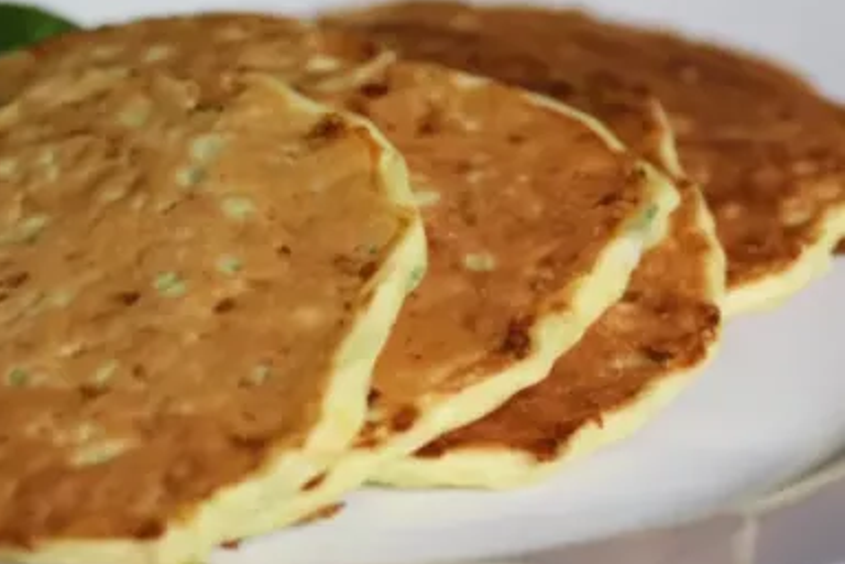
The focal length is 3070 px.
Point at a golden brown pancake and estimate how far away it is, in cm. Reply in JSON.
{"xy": [461, 186], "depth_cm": 43.0}
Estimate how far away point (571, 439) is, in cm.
40.4
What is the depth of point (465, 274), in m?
0.416
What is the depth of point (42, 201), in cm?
42.3
